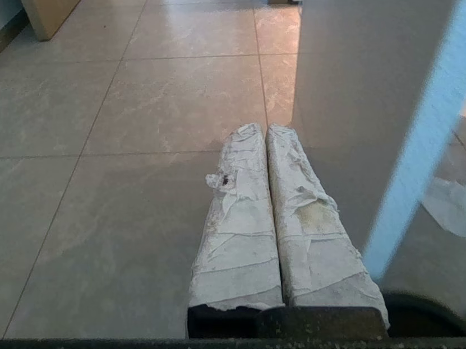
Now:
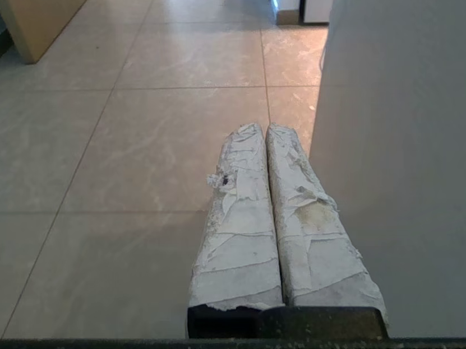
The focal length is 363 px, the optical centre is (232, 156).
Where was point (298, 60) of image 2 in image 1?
[287, 33]
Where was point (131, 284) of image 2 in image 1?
[147, 205]
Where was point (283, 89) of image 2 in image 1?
[274, 57]
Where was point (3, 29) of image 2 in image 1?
[18, 12]
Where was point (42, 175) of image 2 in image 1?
[64, 128]
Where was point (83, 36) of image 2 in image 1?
[90, 17]
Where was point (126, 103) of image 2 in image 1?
[134, 70]
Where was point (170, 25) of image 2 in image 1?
[170, 6]
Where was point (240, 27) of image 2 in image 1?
[234, 6]
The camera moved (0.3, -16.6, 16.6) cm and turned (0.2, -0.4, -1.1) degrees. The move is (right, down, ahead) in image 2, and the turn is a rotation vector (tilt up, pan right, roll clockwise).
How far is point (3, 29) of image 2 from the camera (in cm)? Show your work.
Same point in image 1: (18, 12)
Lens distortion: small
Corrected for the turn = (18, 12) rotated by (-0.2, 0.4, 1.1) degrees = (24, 10)
Shift in x = 24 − 3 = 21 px
Pixels from centre = 24 − 232 = -208 px
Depth = (focal length × move right − pixels from centre × move ahead) ÷ shift = (363 × 0.3 − (-208) × 16.6) ÷ 21 = (108.9 − (-3452.8)) ÷ 21 = 3561.7 ÷ 21 = 169.6 cm
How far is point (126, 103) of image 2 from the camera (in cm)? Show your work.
Same point in image 1: (134, 70)
Lens distortion: small
Corrected for the turn = (134, 70) rotated by (-0.2, 0.4, 1.1) degrees = (138, 70)
Shift in y = 70 − 103 = -33 px
Pixels from centre = 70 − 156 = -86 px
Depth = (focal length × move down − pixels from centre × move ahead) ÷ shift = (363 × (-16.6) − (-86) × 16.6) ÷ (-33) = (-6025.8 − (-1427.6)) ÷ (-33) = -4598.2 ÷ (-33) = 139.3 cm
